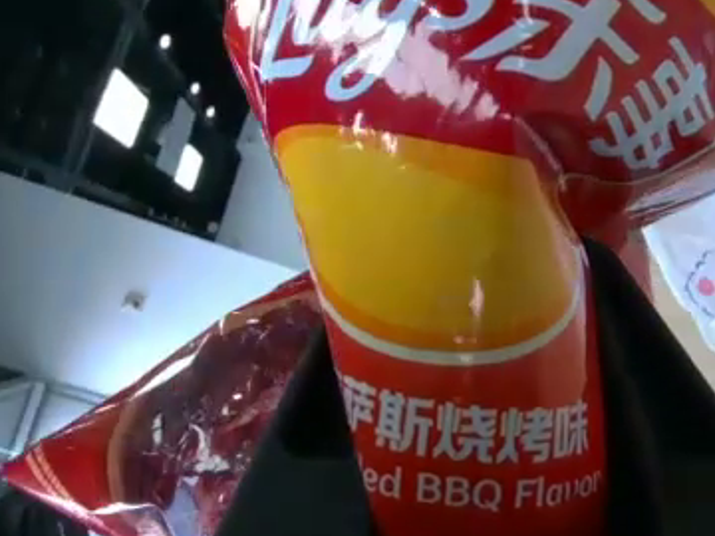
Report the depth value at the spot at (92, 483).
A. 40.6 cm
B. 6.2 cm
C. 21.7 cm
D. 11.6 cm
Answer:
D.
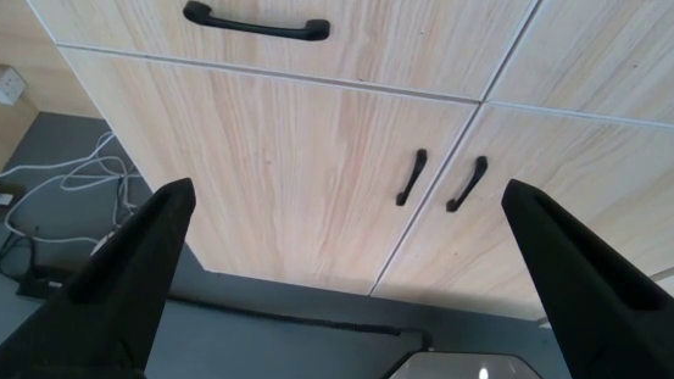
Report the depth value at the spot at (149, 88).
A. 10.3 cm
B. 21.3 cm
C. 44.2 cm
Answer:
C.
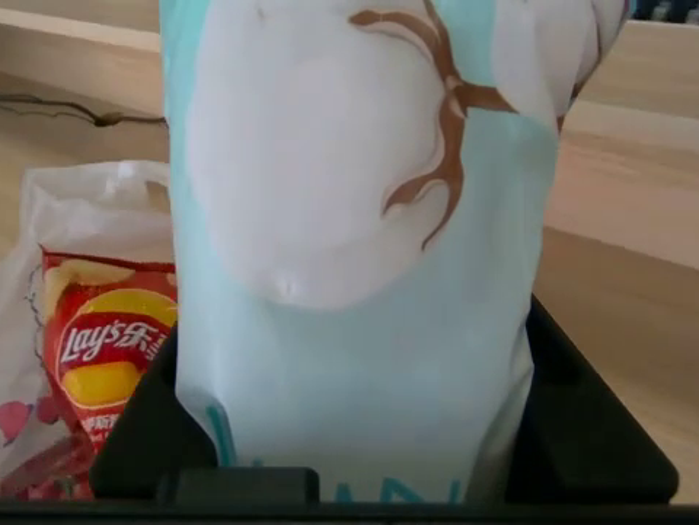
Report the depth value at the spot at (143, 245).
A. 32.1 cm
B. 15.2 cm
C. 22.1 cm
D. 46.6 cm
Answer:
A.
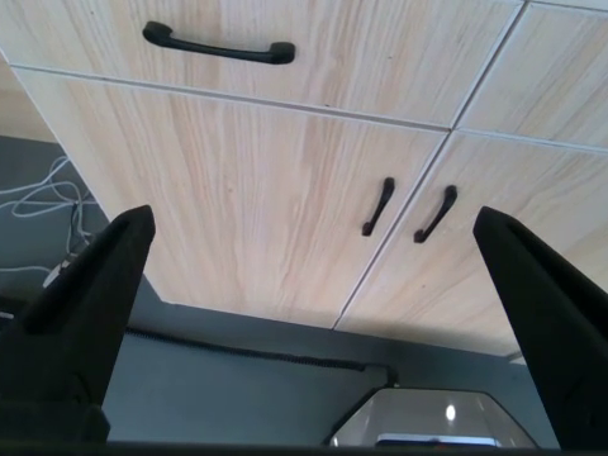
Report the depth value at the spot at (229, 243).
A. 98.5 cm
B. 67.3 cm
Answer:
B.
